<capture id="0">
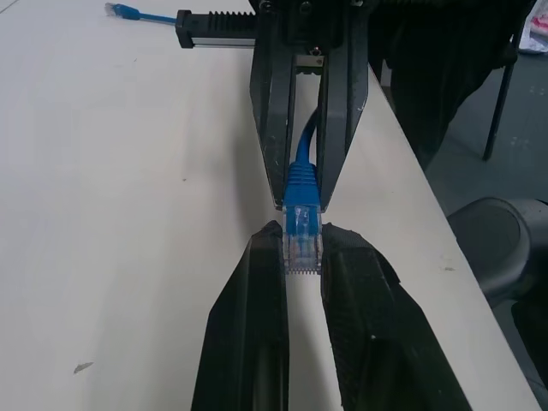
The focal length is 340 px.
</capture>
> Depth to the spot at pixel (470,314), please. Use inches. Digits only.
5.6
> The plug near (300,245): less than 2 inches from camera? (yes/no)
No
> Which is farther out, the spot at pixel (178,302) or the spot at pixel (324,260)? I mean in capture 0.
spot at pixel (178,302)
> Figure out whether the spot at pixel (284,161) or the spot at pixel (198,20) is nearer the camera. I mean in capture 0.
spot at pixel (284,161)
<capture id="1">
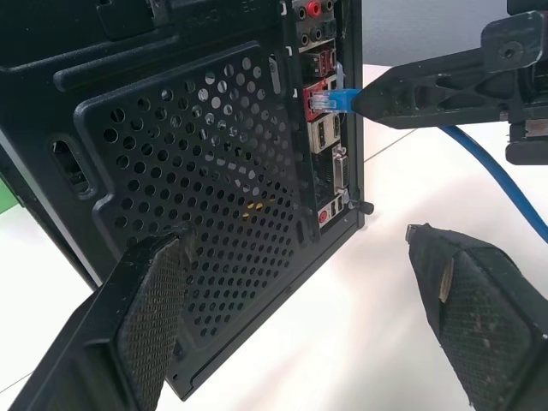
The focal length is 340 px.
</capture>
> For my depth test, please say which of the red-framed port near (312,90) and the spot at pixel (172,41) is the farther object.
red-framed port near (312,90)
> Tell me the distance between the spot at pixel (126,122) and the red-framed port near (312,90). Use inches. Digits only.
4.3
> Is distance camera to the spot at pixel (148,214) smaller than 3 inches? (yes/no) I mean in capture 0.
No
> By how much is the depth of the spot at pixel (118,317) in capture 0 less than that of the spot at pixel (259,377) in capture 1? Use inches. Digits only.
2.3
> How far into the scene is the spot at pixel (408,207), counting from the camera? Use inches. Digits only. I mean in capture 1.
11.7
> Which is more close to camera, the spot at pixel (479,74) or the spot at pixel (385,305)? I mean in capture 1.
spot at pixel (479,74)
